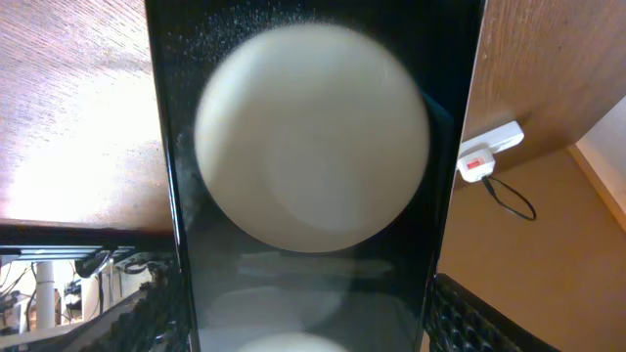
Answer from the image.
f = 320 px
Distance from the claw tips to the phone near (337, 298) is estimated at 0.9 cm.
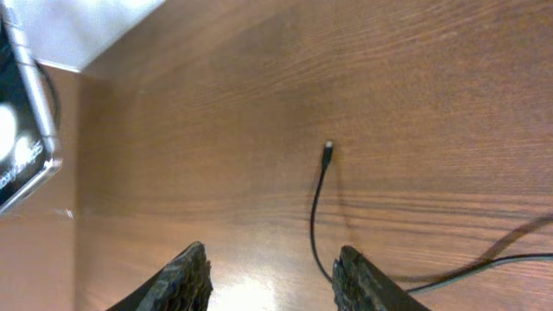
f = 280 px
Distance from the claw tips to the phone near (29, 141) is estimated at 15.9 cm.
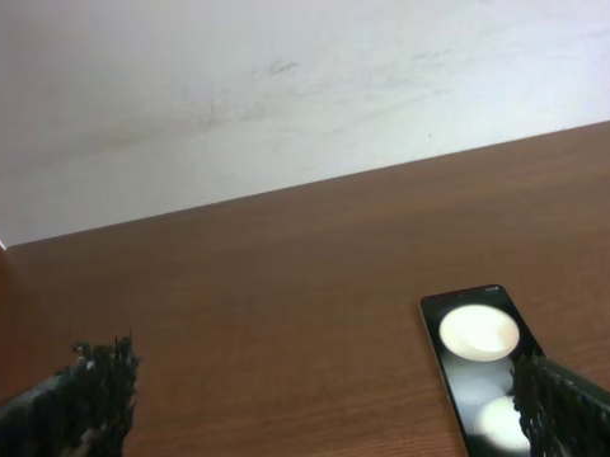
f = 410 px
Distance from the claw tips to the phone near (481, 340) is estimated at 23.7 cm.
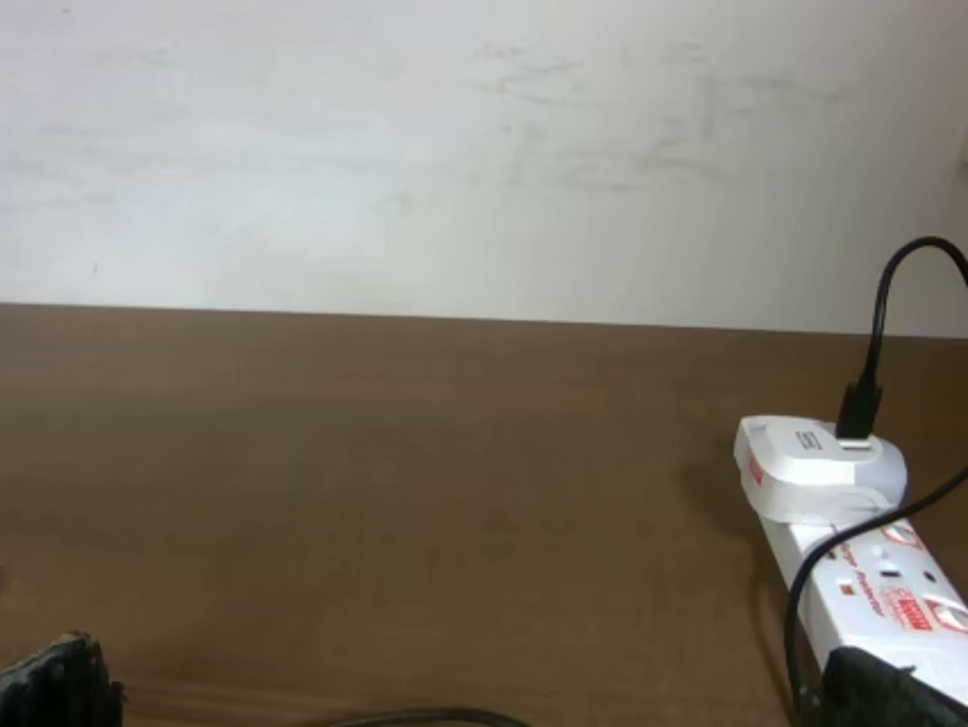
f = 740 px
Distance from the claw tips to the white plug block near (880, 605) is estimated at 27.5 cm.
